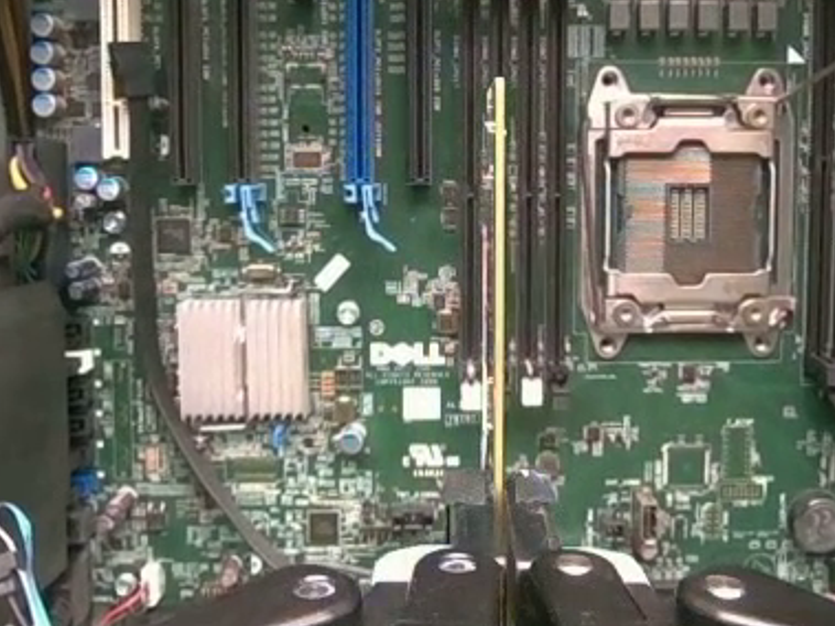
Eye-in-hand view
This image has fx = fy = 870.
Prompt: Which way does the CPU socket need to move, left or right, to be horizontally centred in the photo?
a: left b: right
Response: a

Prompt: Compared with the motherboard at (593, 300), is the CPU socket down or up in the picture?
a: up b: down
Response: a

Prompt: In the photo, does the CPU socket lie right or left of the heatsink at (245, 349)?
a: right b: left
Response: a

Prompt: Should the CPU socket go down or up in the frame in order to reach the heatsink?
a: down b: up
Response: a

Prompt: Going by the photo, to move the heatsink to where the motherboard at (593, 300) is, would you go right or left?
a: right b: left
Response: a

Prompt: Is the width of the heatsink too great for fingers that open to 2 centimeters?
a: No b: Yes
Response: b

